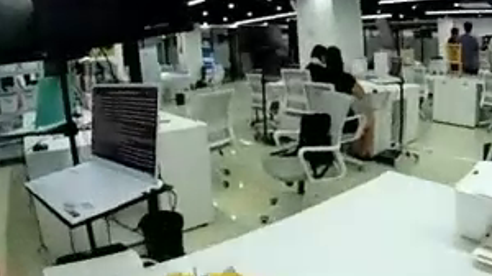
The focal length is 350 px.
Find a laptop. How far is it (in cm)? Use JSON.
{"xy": [115, 179], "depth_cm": 88.4}
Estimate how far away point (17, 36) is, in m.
1.471
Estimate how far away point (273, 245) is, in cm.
77.3
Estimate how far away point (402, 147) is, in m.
3.584
